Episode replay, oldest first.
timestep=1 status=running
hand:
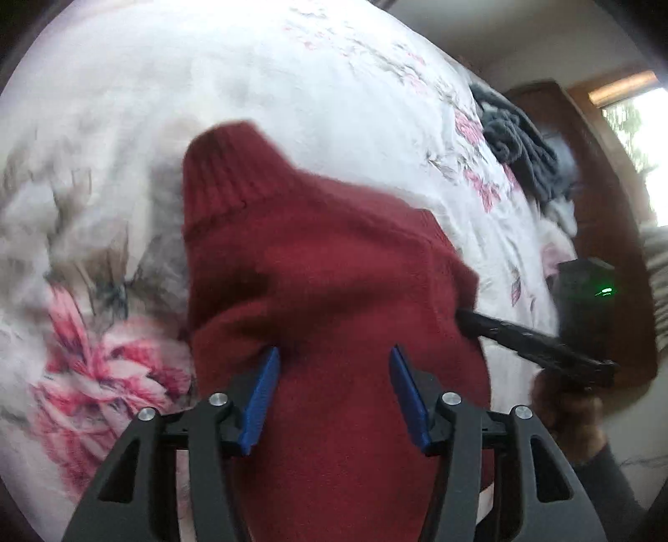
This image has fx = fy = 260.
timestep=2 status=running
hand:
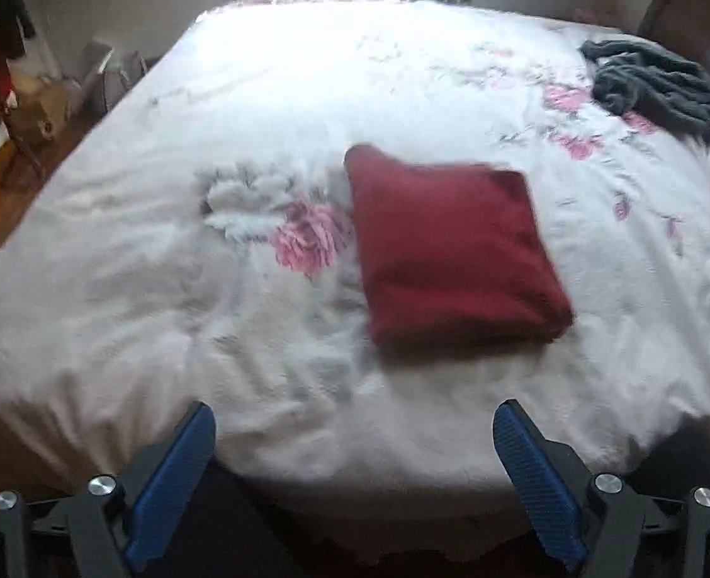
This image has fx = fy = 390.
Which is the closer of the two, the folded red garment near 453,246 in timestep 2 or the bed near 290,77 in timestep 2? folded red garment
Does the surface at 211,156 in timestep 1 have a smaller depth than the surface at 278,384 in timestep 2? yes
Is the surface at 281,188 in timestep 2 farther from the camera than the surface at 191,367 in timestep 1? yes
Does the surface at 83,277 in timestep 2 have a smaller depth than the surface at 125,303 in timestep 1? no
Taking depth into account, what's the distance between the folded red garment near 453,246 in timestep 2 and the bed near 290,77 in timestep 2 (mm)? 615
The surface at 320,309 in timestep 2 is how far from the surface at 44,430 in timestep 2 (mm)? 359
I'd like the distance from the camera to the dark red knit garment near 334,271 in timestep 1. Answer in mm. 138
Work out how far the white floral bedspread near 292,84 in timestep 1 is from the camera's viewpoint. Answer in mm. 220
